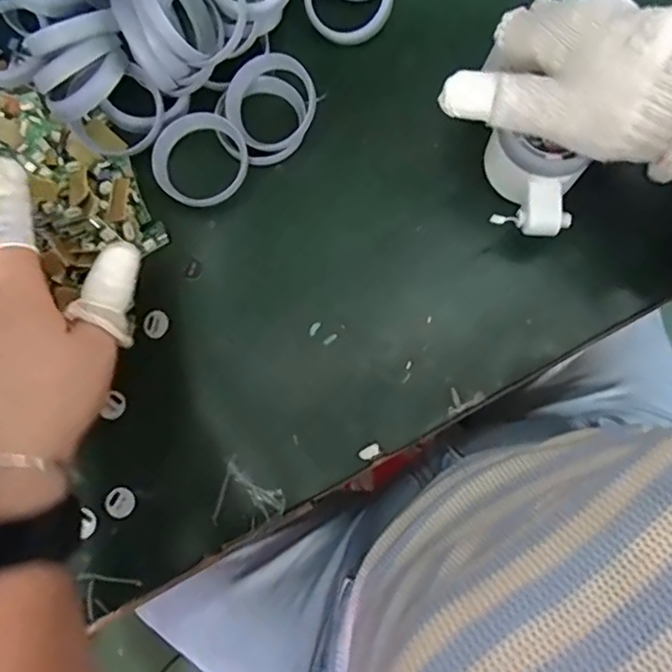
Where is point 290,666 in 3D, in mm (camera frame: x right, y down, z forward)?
(-36, 263, 462)

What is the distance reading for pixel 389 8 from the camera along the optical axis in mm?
385

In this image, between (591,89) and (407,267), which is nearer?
(591,89)

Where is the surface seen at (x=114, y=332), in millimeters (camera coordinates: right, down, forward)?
(-116, -2, 303)

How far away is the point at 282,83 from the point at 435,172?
11.7 centimetres

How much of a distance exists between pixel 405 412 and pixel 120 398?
17.4 centimetres

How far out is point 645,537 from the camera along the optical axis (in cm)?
20.3

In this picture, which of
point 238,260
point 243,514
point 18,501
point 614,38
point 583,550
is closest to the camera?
point 583,550

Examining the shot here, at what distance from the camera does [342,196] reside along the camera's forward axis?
14.93 inches

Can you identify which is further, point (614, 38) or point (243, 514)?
point (243, 514)

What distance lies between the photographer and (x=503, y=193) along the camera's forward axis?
365 mm

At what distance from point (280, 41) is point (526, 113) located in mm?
186

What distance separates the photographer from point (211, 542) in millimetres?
332

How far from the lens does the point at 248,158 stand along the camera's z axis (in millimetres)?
374

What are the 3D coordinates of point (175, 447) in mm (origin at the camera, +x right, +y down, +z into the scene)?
(-97, 67, 350)

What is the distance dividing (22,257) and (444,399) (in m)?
0.243

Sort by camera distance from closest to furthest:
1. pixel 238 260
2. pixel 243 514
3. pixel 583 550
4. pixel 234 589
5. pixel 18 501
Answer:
pixel 583 550
pixel 18 501
pixel 243 514
pixel 238 260
pixel 234 589

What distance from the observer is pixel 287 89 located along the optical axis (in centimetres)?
38.6

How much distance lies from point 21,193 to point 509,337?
28.6 centimetres

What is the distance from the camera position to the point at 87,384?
0.286m

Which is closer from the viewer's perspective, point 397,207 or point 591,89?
point 591,89

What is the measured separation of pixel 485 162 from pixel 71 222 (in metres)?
0.263

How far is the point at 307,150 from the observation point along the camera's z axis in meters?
0.383
